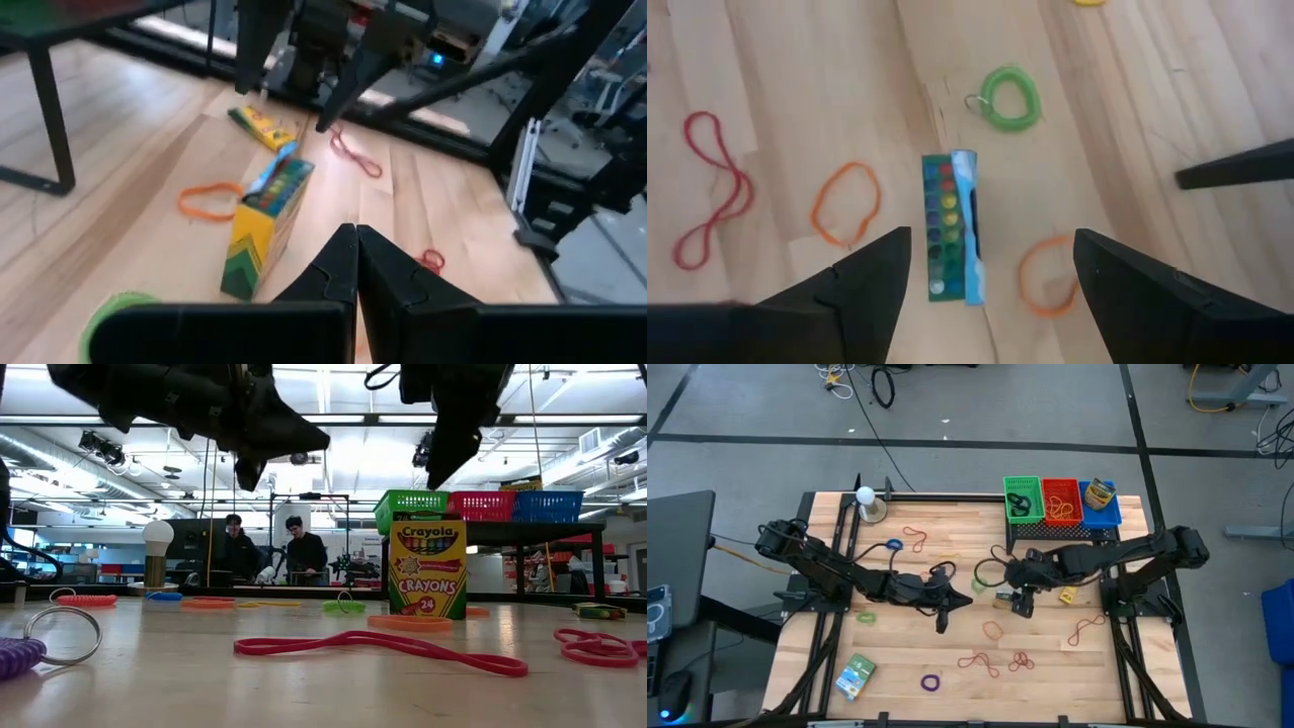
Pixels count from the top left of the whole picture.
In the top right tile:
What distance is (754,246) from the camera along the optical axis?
0.827ft

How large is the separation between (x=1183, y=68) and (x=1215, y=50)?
0.103 feet

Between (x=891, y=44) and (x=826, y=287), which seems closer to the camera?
(x=826, y=287)

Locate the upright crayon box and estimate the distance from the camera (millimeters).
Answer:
[949,227], 156 millimeters

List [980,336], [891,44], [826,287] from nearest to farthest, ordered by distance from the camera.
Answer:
[826,287] → [980,336] → [891,44]

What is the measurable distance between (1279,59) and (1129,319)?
0.322 metres

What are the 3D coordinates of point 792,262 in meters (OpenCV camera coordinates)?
(-0.135, 0.061, 0.251)

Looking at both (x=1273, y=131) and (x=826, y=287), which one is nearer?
(x=826, y=287)

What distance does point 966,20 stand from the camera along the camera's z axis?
27.1 centimetres

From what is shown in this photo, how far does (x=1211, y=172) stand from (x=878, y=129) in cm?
24.2

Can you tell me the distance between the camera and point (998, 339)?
245 millimetres

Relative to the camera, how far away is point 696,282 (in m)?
0.249

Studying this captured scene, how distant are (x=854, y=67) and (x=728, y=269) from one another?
0.187m

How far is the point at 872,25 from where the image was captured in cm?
27.0

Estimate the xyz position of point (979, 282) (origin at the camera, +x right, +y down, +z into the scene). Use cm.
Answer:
(0.6, 4.4, 14.6)

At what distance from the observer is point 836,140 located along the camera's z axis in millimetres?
261

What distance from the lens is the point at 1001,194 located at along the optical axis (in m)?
0.257

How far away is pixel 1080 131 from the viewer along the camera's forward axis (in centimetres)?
26.2
